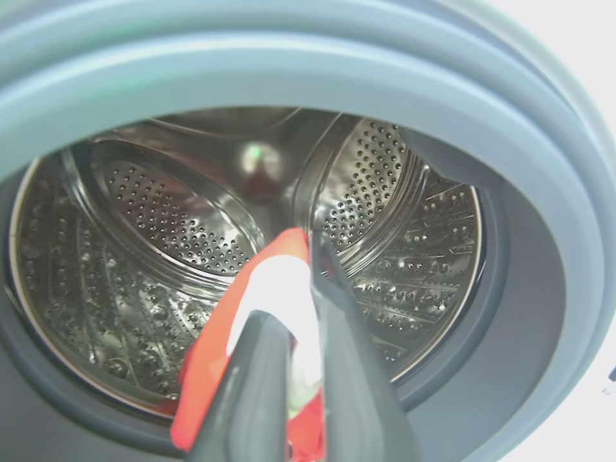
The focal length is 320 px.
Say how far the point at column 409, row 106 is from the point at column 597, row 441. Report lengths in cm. 28.1 cm.
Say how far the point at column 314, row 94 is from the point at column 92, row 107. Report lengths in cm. 6.0 cm.
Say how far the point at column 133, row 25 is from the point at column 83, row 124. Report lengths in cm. 3.0 cm.
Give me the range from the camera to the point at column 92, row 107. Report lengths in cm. 8.4 cm.
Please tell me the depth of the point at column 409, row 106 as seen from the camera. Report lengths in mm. 90 mm.
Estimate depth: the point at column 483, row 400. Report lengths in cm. 22.7 cm.
